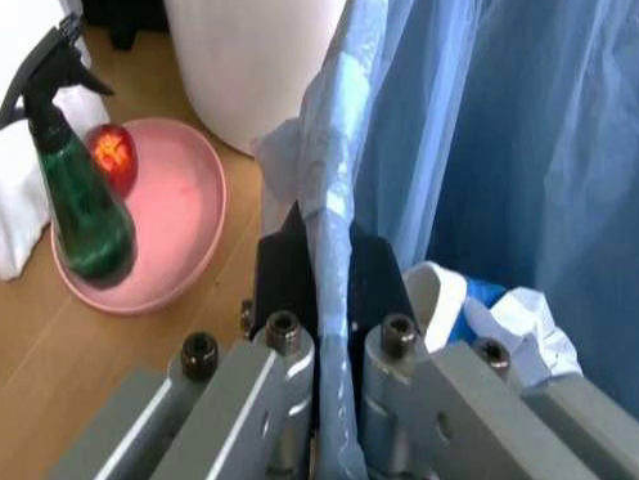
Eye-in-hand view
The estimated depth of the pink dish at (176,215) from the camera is fifty centimetres.
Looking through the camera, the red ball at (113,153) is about forty-six centimetres away.
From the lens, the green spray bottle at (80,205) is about forty centimetres away.
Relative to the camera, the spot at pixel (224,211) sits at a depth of forty-nine centimetres.
